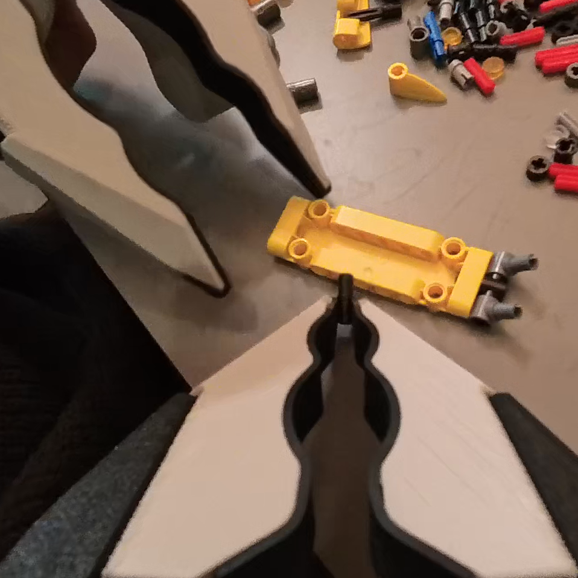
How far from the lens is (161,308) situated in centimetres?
18.4

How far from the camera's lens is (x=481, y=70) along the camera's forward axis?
182 millimetres

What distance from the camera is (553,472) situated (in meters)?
0.07

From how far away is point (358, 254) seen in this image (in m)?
0.16

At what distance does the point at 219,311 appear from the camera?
0.579ft

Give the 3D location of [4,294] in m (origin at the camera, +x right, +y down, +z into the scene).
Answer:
(-0.112, 0.005, 0.216)

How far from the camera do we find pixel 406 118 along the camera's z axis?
18.9cm

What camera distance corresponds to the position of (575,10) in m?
0.18

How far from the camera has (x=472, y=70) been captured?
18.3 cm

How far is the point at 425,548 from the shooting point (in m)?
0.06
